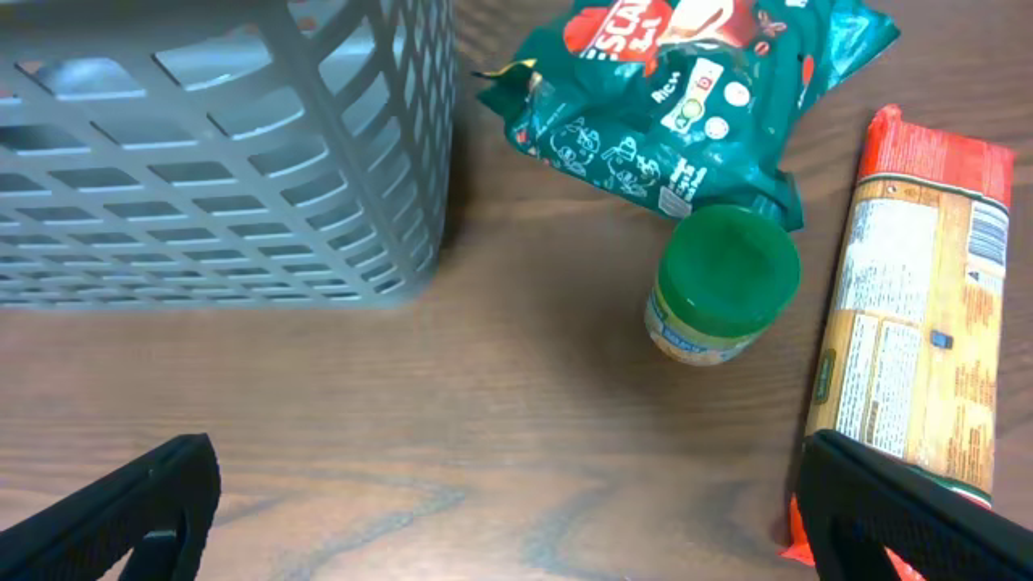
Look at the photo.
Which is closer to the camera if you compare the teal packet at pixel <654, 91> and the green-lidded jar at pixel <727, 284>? the green-lidded jar
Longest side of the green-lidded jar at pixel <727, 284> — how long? around 9.3 cm
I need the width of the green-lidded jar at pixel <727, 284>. around 6.0 cm
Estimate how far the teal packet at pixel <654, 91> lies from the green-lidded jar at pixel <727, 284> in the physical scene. around 13.6 cm
